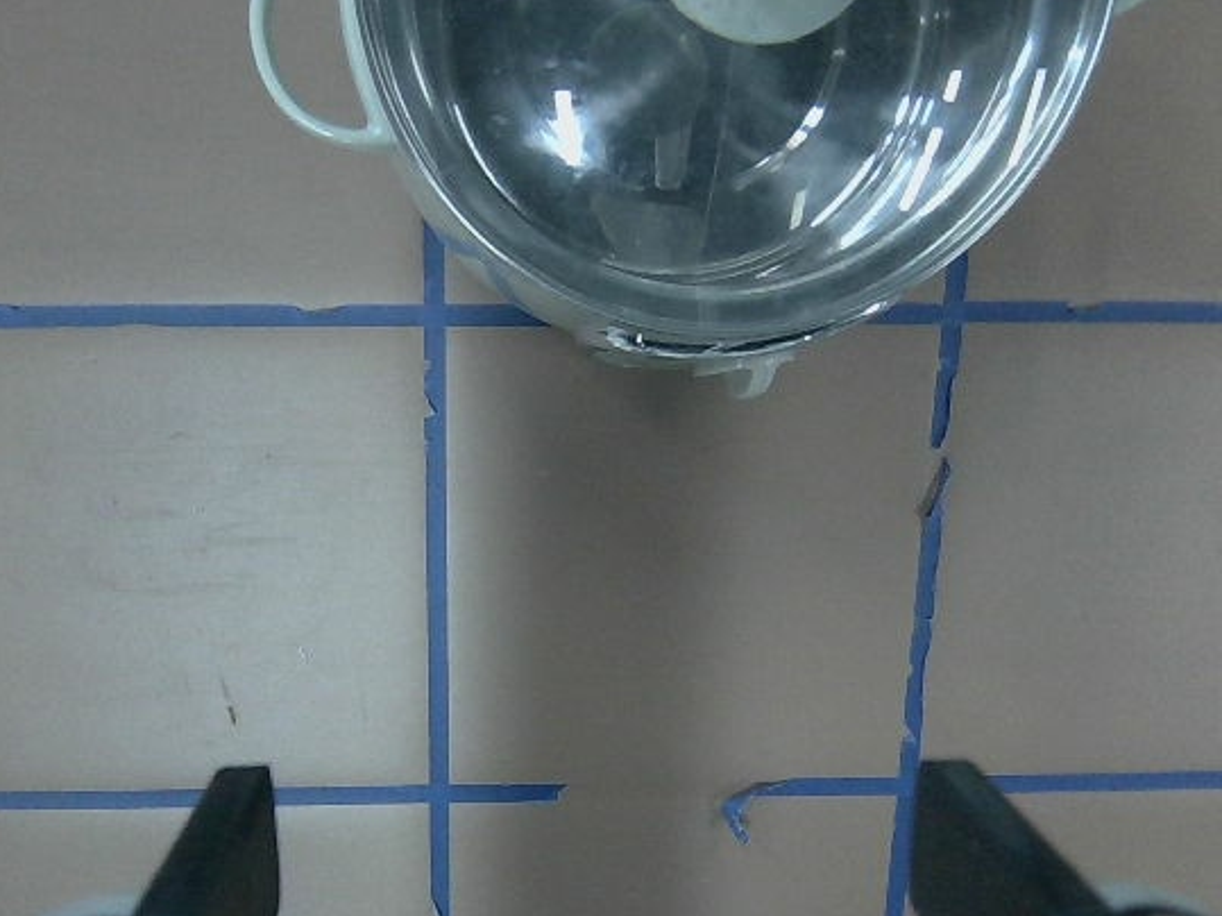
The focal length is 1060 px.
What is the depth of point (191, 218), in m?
0.473
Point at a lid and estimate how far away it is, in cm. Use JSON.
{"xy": [701, 184], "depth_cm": 42.9}
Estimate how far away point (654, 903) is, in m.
0.556
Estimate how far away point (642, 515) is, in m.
0.510
